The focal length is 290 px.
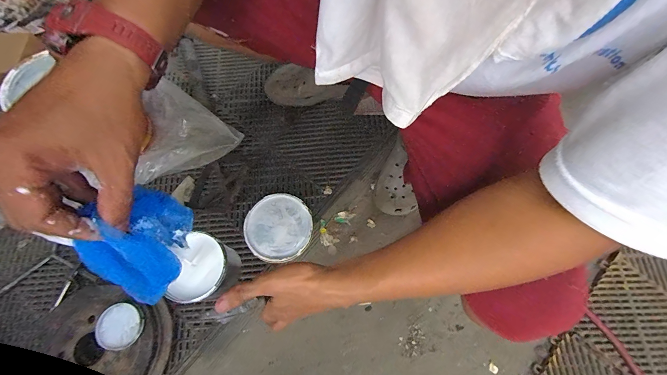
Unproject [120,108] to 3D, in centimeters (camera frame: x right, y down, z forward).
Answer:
(-15.8, -5.9, 21.7)

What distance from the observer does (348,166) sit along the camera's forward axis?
2.314 feet

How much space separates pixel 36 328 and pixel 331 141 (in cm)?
70.3

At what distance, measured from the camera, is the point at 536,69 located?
0.696 ft

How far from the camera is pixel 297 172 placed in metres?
0.708

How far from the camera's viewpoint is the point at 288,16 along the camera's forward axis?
0.475 metres

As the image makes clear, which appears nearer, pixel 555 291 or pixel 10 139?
pixel 10 139

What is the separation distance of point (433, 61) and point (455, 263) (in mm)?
171

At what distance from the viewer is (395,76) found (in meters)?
0.246

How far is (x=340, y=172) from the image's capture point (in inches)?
27.61

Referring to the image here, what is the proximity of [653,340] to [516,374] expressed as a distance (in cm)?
28.9

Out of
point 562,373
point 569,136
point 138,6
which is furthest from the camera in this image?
point 562,373

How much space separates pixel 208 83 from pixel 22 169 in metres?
0.675

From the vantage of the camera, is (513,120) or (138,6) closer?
(138,6)

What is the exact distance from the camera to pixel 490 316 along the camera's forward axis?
0.985 feet

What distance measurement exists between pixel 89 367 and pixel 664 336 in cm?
110.6

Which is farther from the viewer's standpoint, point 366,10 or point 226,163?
point 226,163

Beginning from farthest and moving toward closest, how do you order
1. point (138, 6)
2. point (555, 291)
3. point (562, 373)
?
1. point (562, 373)
2. point (555, 291)
3. point (138, 6)

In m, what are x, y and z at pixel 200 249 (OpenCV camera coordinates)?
(-0.165, 0.077, 0.364)

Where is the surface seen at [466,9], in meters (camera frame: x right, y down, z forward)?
(0.085, -0.114, 0.186)

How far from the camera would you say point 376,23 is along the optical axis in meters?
0.269

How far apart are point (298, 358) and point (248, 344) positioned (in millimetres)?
105

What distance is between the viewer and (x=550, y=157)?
0.734ft
